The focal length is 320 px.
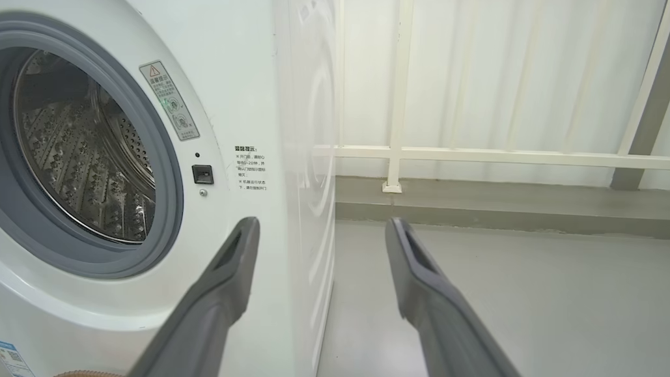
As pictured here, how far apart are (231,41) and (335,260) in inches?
31.82

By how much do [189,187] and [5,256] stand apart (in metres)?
0.364

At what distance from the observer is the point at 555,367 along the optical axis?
0.679 metres

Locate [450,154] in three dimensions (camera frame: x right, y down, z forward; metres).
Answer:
(0.411, -0.123, 1.187)

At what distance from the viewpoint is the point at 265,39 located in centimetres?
26.5

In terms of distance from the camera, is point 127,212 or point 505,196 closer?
point 127,212

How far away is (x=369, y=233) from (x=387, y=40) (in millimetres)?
672

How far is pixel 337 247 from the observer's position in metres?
1.056

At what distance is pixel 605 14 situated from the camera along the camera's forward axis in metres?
0.985

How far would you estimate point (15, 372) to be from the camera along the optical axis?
551 millimetres

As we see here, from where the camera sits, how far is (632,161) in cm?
114.8

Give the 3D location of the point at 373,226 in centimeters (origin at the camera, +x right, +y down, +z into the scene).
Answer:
(13.3, 13.3, 116.8)

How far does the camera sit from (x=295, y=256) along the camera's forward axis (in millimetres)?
389

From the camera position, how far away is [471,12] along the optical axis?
1.059 metres

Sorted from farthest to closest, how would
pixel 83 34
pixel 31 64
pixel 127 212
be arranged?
pixel 127 212, pixel 31 64, pixel 83 34

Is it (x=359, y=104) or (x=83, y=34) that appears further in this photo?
(x=359, y=104)

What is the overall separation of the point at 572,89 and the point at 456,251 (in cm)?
68.5

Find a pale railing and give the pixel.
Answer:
[482, 156]
